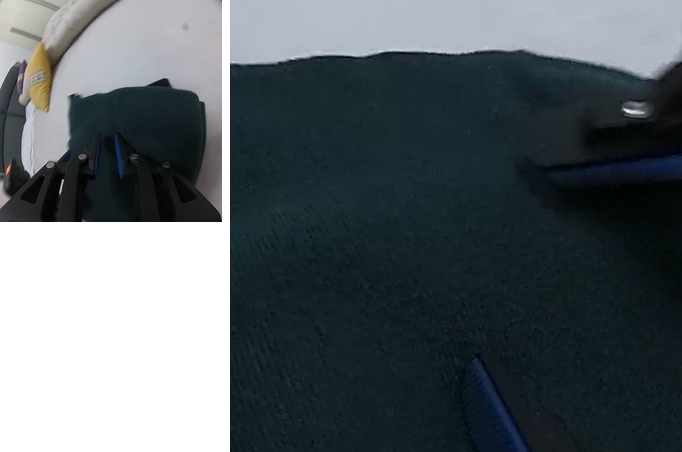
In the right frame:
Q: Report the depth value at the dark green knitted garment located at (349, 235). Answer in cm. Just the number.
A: 14
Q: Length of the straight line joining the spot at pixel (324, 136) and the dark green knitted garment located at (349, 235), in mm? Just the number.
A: 44
